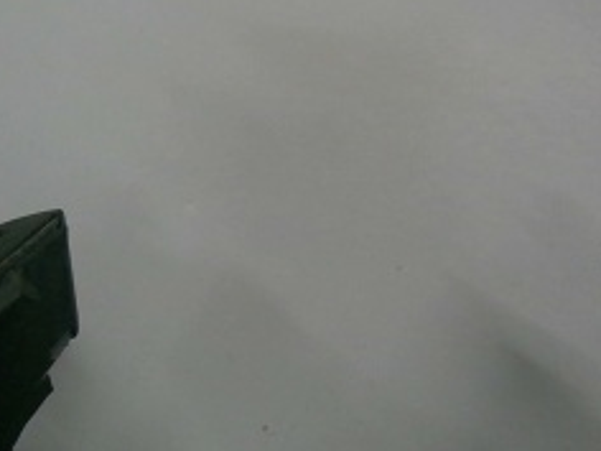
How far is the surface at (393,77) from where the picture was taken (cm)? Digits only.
15.1
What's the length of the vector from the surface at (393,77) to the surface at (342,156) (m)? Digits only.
0.030
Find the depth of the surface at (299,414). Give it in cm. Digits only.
11.5
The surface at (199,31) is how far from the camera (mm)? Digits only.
158
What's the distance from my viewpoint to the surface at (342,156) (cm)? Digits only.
14.0
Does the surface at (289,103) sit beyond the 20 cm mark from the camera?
No.
